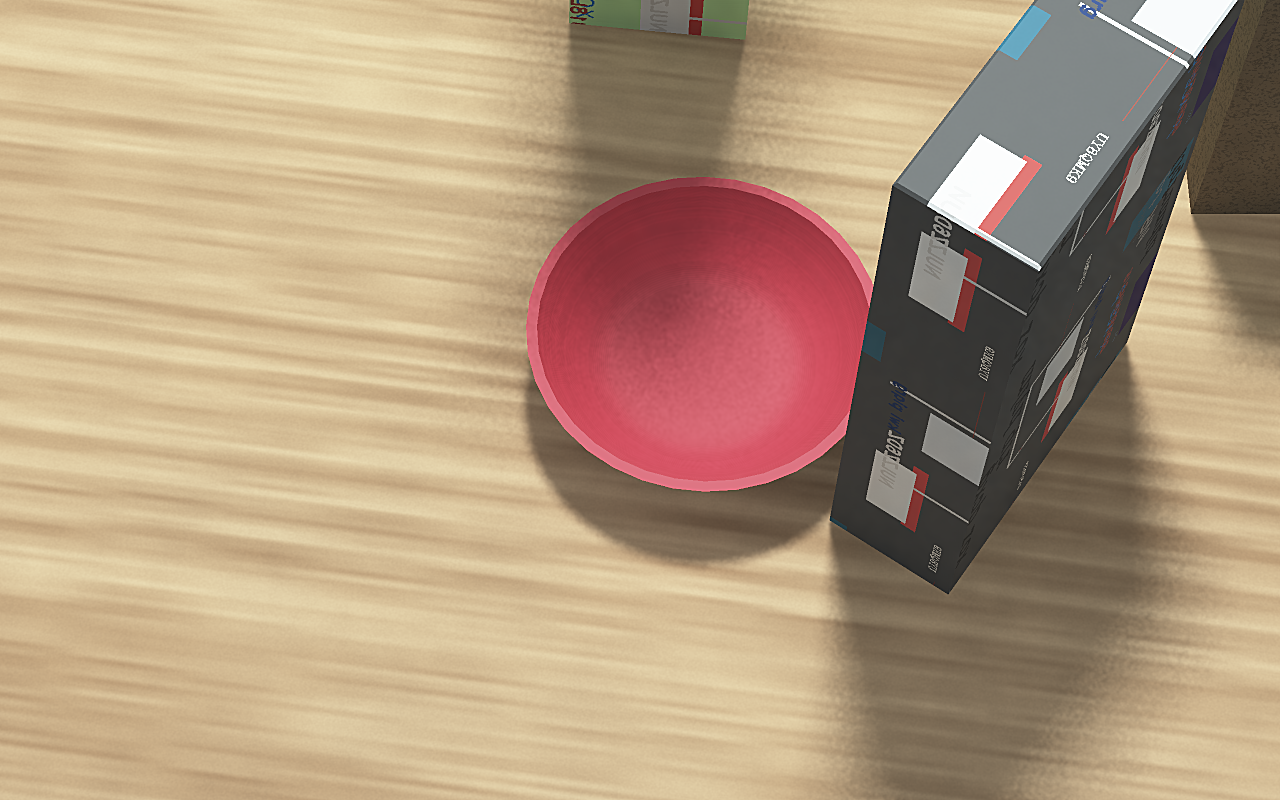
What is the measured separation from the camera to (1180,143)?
78.2cm

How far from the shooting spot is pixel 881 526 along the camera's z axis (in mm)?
853

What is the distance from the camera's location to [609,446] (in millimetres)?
862

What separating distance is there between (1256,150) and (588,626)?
0.754 feet

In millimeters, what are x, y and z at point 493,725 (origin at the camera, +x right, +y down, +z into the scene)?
(-39, 86, 841)

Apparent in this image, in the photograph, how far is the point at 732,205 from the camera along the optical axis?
2.933 ft

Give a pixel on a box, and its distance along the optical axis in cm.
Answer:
(1018,266), 70.7 cm

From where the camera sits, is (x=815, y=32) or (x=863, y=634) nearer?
(x=863, y=634)

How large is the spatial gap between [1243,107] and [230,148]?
0.945 feet

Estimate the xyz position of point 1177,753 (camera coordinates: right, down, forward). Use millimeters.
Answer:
(142, 94, 843)

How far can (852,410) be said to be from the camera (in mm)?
811

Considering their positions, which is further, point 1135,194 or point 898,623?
point 898,623

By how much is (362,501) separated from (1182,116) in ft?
0.825

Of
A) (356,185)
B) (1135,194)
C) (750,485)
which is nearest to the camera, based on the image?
(1135,194)

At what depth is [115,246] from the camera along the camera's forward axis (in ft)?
2.968

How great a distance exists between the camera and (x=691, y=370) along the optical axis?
34.91 inches

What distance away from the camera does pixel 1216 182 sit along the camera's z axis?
35.58 inches

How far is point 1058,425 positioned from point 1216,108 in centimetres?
10.1
